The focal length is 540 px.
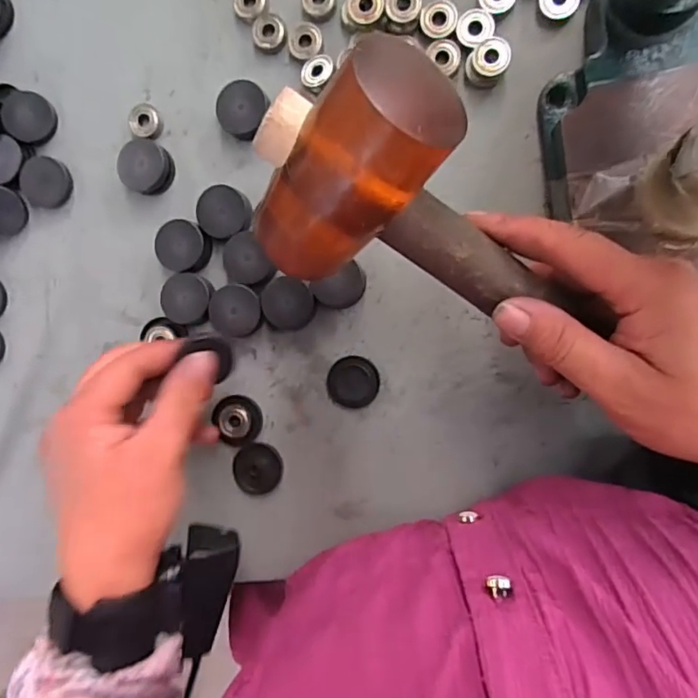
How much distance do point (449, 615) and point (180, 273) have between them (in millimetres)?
253

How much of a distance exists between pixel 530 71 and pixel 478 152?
0.174ft

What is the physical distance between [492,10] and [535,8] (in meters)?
0.026

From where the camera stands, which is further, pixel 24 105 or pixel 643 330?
pixel 24 105

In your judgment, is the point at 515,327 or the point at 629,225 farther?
the point at 629,225

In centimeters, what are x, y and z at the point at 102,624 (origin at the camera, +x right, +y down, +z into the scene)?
(-12.1, 13.5, 26.5)

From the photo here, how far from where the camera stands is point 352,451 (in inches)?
13.68

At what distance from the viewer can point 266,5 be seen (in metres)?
0.334

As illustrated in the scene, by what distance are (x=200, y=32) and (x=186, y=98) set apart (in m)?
0.042

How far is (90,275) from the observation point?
371 mm

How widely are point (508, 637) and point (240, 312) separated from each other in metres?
0.231

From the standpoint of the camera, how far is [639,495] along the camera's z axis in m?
0.262

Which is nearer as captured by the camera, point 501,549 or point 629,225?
point 501,549

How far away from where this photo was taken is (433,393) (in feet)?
1.109

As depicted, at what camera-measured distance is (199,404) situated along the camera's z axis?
11.53 inches

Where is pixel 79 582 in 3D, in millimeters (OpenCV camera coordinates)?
(-132, 115, 266)

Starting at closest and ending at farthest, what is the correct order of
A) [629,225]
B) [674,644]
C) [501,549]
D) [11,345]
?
[674,644] → [501,549] → [629,225] → [11,345]

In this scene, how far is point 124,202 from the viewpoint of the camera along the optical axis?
1.185 feet

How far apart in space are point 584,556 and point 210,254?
0.273 metres

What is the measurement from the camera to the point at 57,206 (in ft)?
1.202

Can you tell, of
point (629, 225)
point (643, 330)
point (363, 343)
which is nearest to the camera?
point (643, 330)

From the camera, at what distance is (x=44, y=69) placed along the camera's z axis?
14.48 inches

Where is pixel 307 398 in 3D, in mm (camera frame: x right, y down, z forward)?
(-27, 32, 351)
